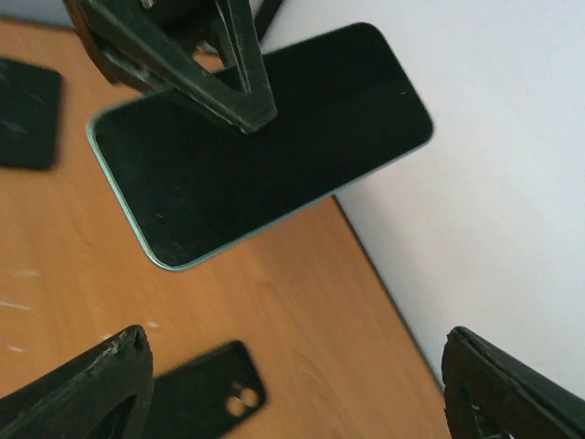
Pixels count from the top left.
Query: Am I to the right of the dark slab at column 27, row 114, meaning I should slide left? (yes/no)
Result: Yes.
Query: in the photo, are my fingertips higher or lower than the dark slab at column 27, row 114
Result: Lower.
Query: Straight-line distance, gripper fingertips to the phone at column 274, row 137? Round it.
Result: ~3 inches.
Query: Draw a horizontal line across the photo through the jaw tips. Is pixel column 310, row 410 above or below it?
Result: Below.
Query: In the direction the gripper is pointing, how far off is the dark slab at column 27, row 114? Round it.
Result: ~12 inches.
